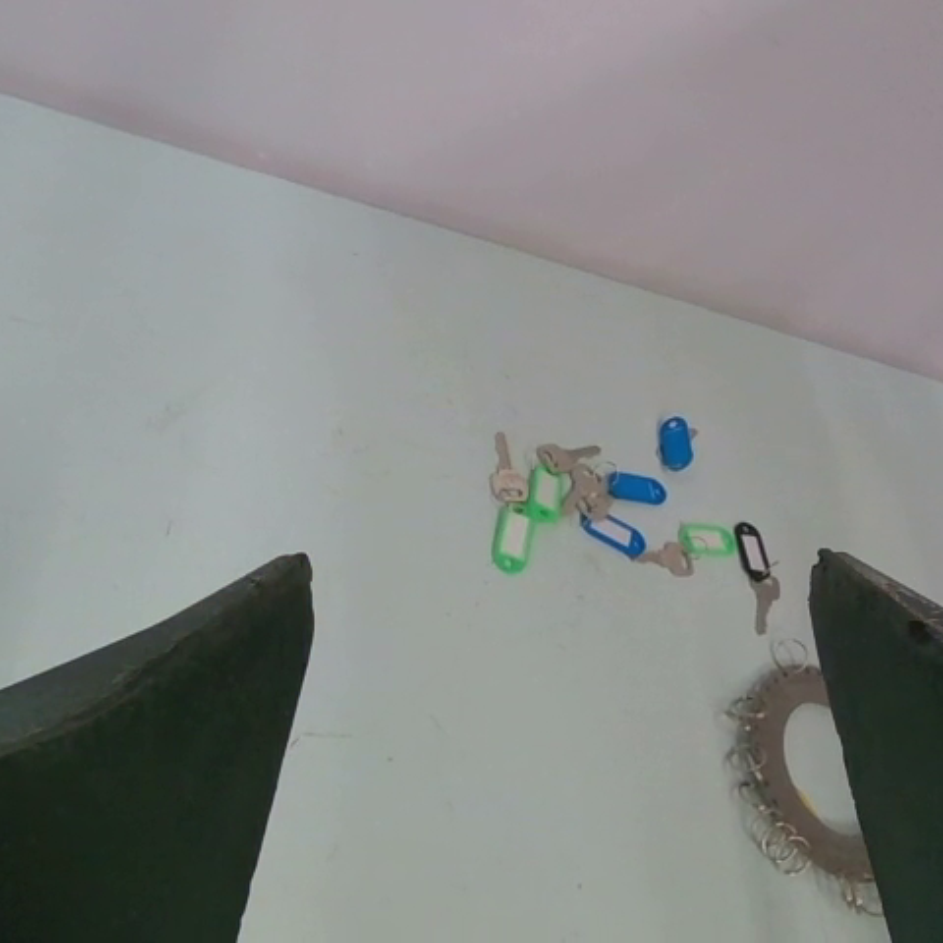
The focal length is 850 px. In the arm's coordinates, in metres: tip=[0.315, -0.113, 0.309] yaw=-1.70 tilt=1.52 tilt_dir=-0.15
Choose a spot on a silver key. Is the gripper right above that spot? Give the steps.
Silver key: pixel (511, 490)
Spot straight below the gripper: (251, 892)
Gap right in the picture ≈ 0.109 m
Gap up in the picture ≈ 0.246 m
Picture right, in the arm's axes = (cos(yaw), sin(yaw)) = (cos(-1.70), sin(-1.70)) = (-0.129, -0.992)
Picture up, in the arm's axes = (-sin(yaw), cos(yaw)) = (0.992, -0.129)
Move = gap right * picture right + gap up * picture up = 0.109 * (-0.129, -0.992) + 0.246 * (0.992, -0.129) = (0.230, -0.140) m
Target = tip + move = (0.315, -0.113) + (0.230, -0.140) = (0.545, -0.253) m
Distance to move = sqrt(0.230^2 + (-0.140)^2) = 0.269 m
Lined up (within 0.02 m)? 0.269 >= 0.02, so no
